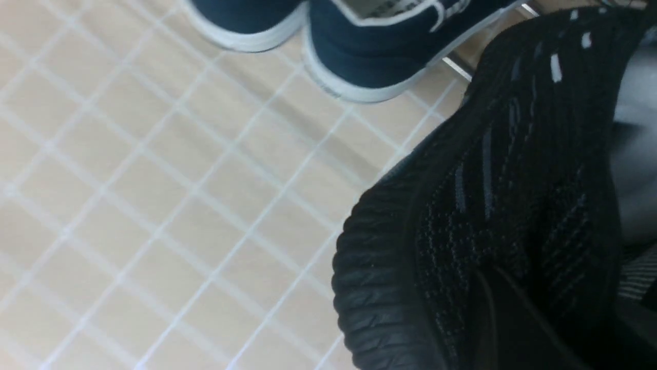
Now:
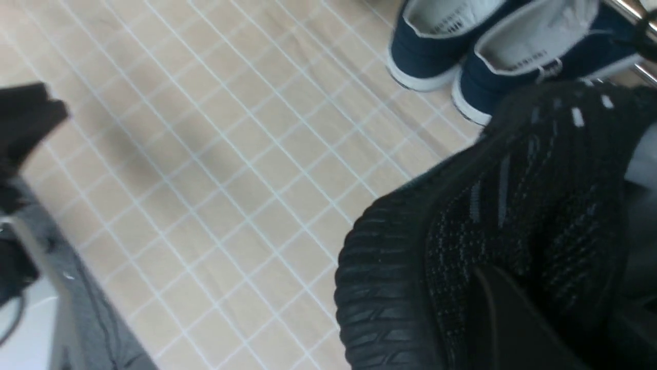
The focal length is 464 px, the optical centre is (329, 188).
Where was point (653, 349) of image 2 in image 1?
on the gripper
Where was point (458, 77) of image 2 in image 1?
[307, 27]
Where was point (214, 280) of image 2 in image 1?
out of view
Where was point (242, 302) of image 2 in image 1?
out of view
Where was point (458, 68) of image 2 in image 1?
[303, 8]
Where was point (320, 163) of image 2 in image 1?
[125, 173]
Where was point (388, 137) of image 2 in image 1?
[226, 118]
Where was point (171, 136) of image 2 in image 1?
out of view
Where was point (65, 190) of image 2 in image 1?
out of view
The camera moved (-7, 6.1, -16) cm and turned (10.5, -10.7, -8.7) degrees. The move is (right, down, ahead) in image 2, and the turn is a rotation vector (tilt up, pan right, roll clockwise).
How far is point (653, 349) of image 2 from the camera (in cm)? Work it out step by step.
Match in image 1: it moves with the camera, so can't triangulate
Depth: about 8.0 cm
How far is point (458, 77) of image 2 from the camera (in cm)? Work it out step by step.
Match in image 1: (307, 27)
Lens distortion: small
Without the rotation = (307, 27) rotated by (-10.5, 10.7, 8.7) degrees = (411, 121)
Parallax in x = 411 - 458 = -47 px
Pixels from centre = 411 - 329 = 82 px
Depth = (focal length * move right - pixels from centre * move ahead) / parallax = (464 * (-7) - 82 * (-16)) / (-47) = (-3248 - (-1312)) / (-47) = -1936 / (-47) = 41.2 cm
